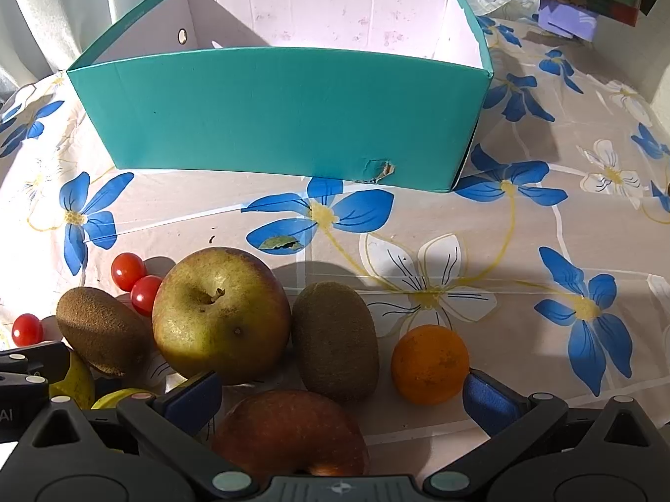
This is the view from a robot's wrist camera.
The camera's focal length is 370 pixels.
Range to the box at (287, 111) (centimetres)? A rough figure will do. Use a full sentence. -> In camera coordinates, the box at (287, 111) has a depth of 21 cm.
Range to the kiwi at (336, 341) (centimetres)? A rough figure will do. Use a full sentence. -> In camera coordinates, the kiwi at (336, 341) has a depth of 18 cm.
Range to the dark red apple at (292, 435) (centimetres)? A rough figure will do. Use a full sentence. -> In camera coordinates, the dark red apple at (292, 435) has a depth of 14 cm.
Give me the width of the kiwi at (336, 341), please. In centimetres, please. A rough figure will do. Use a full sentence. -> A grasp on the kiwi at (336, 341) requires a jaw opening of about 4 cm.
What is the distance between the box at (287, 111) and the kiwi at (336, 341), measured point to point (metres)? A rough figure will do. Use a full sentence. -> The actual distance between the box at (287, 111) and the kiwi at (336, 341) is close to 0.14 m.
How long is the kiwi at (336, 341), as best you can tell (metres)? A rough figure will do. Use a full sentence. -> The physical length of the kiwi at (336, 341) comes to roughly 0.07 m.
